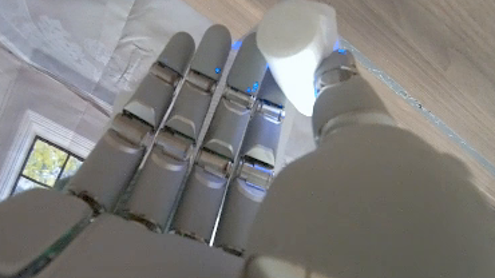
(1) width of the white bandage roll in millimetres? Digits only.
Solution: 24
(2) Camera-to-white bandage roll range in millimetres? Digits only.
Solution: 104
